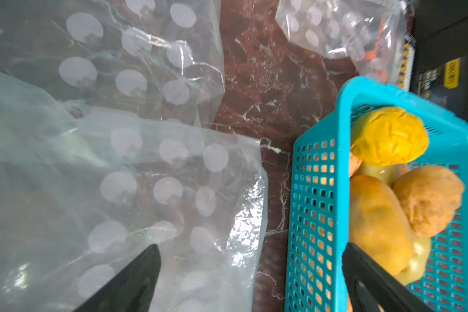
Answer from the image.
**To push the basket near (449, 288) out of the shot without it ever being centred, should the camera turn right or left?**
left

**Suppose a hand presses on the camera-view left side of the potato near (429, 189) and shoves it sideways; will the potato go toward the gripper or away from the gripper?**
away from the gripper

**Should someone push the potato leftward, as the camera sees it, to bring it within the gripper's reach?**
yes

